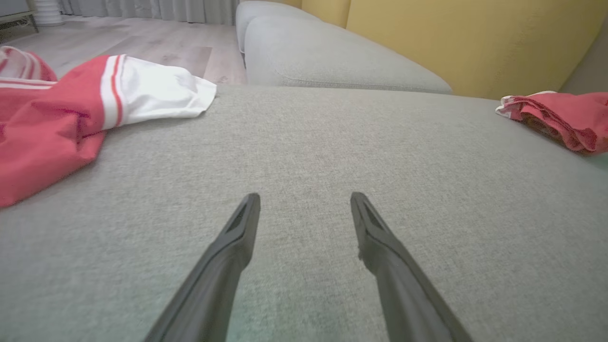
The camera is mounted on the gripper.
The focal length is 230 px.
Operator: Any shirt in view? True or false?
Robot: true
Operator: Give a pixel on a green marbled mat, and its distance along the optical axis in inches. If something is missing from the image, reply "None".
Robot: None
